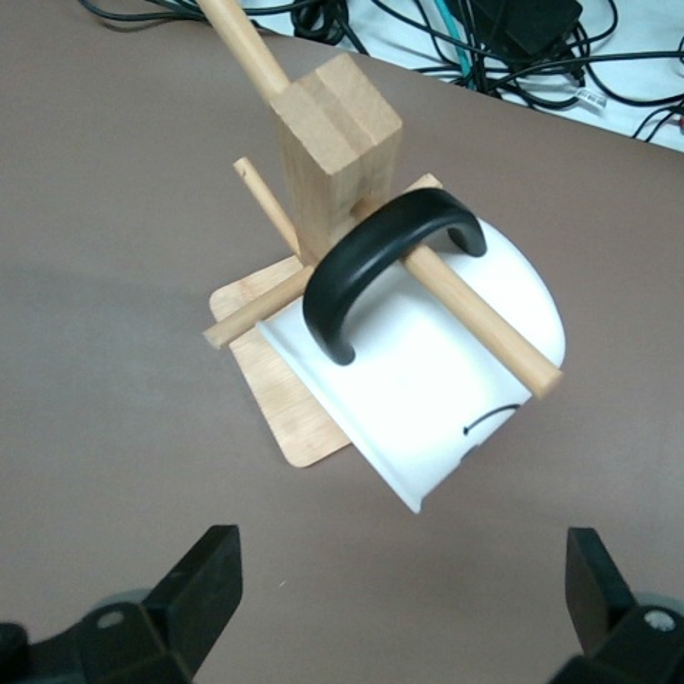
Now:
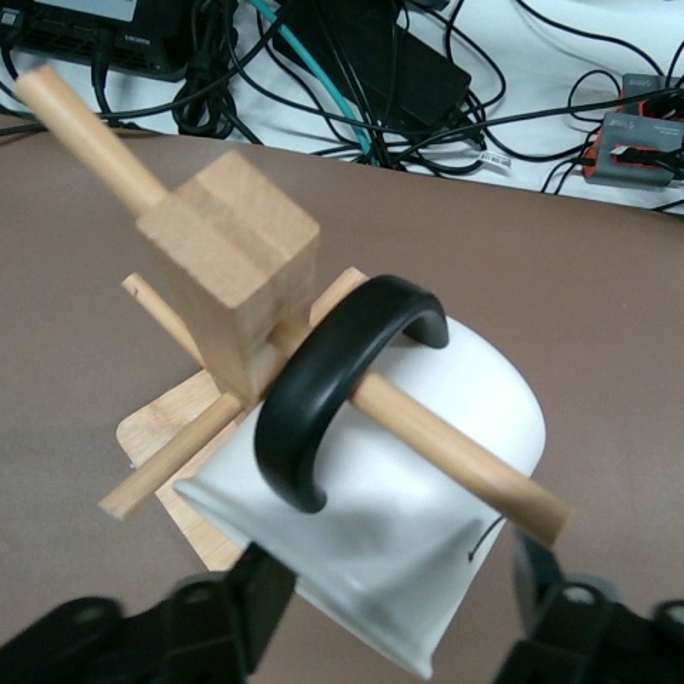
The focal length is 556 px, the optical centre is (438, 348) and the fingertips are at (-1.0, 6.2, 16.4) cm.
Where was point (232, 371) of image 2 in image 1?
[318, 240]
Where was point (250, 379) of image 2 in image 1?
[330, 244]
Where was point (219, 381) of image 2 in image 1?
[304, 255]
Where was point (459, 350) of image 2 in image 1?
[493, 257]
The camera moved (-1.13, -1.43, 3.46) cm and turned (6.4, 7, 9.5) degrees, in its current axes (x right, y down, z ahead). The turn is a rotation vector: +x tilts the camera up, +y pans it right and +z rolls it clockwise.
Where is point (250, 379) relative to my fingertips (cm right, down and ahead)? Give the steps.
Same point in image 1: (330, 244)
Lens distortion: small
Corrected for the turn = (330, 244) rotated by (-6.4, -7, -9.5) degrees = (248, 330)
Disparity in y = 330 - 379 = -49 px
Pixels from centre = 330 - 348 = -18 px
Depth = (focal length * move down - pixels from centre * move ahead) / disparity = (556 * (-1.43) - (-18) * 3.46) / (-49) = (-795.08 - (-62.28)) / (-49) = -732.8 / (-49) = 15.0 cm
Right of the camera = (x - centre x) * depth / focal length = (250 - 438) * 15.0 / 556 = -5.1 cm
Down from the camera = (y - centre y) * depth / focal length = (379 - 348) * 15.0 / 556 = 0.8 cm
From the fingertips = (right, down, depth) - fingertips = (-5.1, 0.8, 15.0) - (-1.0, 6.2, 16.4) = (-4.1, -5.4, -1.4) cm
Would the fingertips close on that exact spot? no
